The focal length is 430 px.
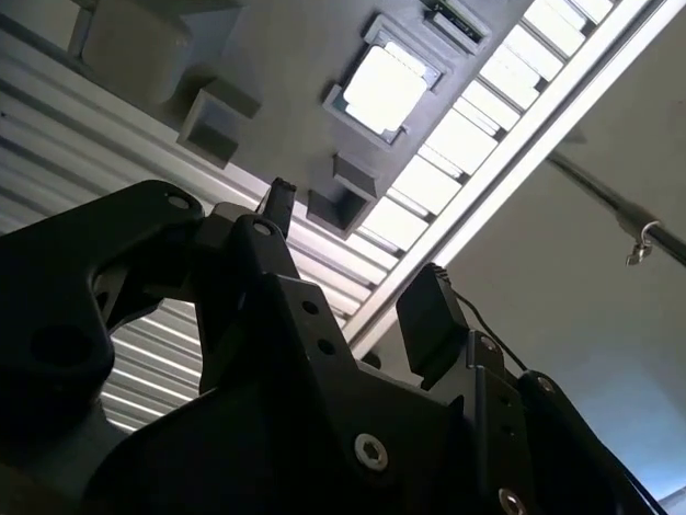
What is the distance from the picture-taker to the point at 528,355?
1558mm

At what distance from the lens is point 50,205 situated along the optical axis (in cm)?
33.1

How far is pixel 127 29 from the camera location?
5.56 inches

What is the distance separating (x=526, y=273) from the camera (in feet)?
4.471

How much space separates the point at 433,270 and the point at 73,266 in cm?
10.7

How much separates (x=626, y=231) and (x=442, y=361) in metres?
0.457

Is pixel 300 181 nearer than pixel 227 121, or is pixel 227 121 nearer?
pixel 227 121

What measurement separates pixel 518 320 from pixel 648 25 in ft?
4.305

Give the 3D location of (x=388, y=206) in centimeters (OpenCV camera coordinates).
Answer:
(3.5, -4.0, 33.7)

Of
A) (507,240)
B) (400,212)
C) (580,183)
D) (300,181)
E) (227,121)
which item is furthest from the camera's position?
(507,240)

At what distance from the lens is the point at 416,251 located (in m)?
0.359

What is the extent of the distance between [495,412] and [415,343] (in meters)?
0.048

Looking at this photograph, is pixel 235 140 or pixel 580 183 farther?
pixel 580 183

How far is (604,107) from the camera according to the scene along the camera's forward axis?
1.092m

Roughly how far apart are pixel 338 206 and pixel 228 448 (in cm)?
26.9

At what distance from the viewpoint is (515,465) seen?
0.075 metres

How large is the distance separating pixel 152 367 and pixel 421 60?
1.201 ft

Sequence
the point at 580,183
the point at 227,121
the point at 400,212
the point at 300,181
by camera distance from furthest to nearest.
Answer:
1. the point at 580,183
2. the point at 400,212
3. the point at 300,181
4. the point at 227,121

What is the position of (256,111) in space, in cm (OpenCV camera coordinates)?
(-5.7, -9.8, 28.9)

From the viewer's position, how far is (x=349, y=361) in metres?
0.078

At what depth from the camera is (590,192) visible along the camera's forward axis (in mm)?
544

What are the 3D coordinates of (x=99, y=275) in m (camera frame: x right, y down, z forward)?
(-0.043, 0.003, 0.076)

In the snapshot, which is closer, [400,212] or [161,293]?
[161,293]
